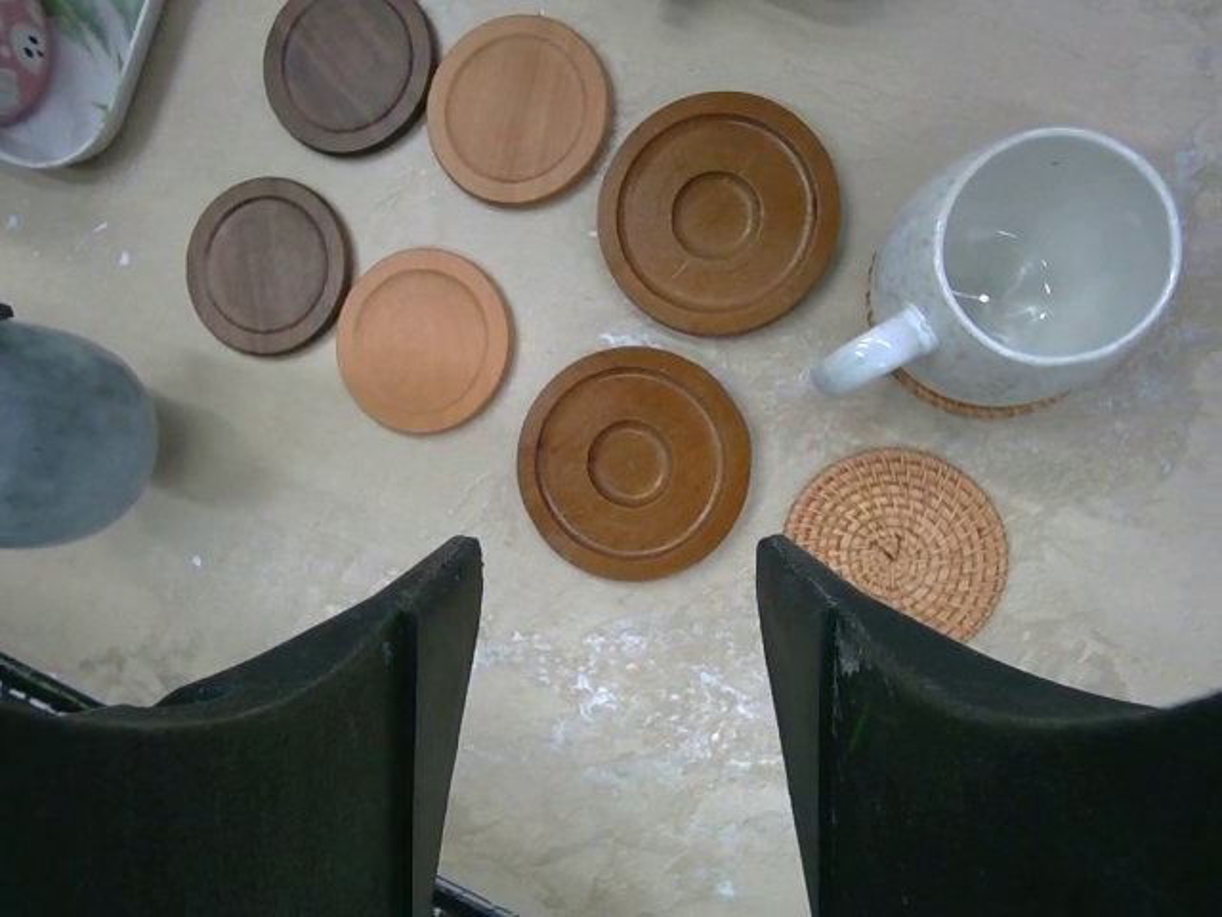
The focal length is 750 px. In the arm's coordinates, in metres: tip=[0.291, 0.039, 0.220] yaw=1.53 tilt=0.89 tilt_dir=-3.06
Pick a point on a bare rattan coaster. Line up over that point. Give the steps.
Bare rattan coaster: at (898, 520)
Where the gripper would land: (686, 498)
Gap right in the image ≈ 0.095 m
Gap up in the image ≈ -0.010 m
Image right, in the arm's axes = (cos(yaw), sin(yaw)) = (cos(1.53), sin(1.53)) = (0.041, 0.999)
Image up, in the arm's axes = (-sin(yaw), cos(yaw)) = (-0.999, 0.041)
Move = gap right × image right + gap up × image up = 0.095 × (0.041, 0.999) + (-0.010) × (-0.999, 0.041) = (0.014, 0.094) m
Goal = tip + move = (0.291, 0.039) + (0.014, 0.094) = (0.305, 0.133) m
Length of the move = √(0.014² + 0.094²) = 0.095 m
Lined up already (within 0.02 m)? 0.095 ≥ 0.02, so no
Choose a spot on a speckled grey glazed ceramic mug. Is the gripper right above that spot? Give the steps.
Speckled grey glazed ceramic mug: at (1024, 272)
Where the gripper would land: (686, 498)
Gap right in the image ≈ 0.146 m
Gap up in the image ≈ 0.098 m
Image right, in the arm's axes = (cos(yaw), sin(yaw)) = (cos(1.53), sin(1.53)) = (0.041, 0.999)
Image up, in the arm's axes = (-sin(yaw), cos(yaw)) = (-0.999, 0.041)
Move = gap right × image right + gap up × image up = 0.146 × (0.041, 0.999) + 0.098 × (-0.999, 0.041) = (-0.092, 0.150) m
Goal = tip + move = (0.291, 0.039) + (-0.092, 0.150) = (0.199, 0.189) m
Length of the move = √((-0.092)² + 0.150²) = 0.176 m
Lined up (within 0.02 m)? 0.176 ≥ 0.02, so no
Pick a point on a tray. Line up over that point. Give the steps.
Tray: at (104, 37)
Where the gripper would land: (686, 498)
Gap right in the image ≈ -0.301 m
Gap up in the image ≈ 0.239 m
Image right, in the arm's axes = (cos(yaw), sin(yaw)) = (cos(1.53), sin(1.53)) = (0.041, 0.999)
Image up, in the arm's axes = (-sin(yaw), cos(yaw)) = (-0.999, 0.041)
Move = gap right × image right + gap up × image up = -0.301 × (0.041, 0.999) + 0.239 × (-0.999, 0.041) = (-0.251, -0.291) m
Goal = tip + move = (0.291, 0.039) + (-0.251, -0.291) = (0.040, -0.252) m
Length of the move = √((-0.251)² + (-0.291)²) = 0.384 m
Lined up already (within 0.02 m)? 0.384 ≥ 0.02, so no
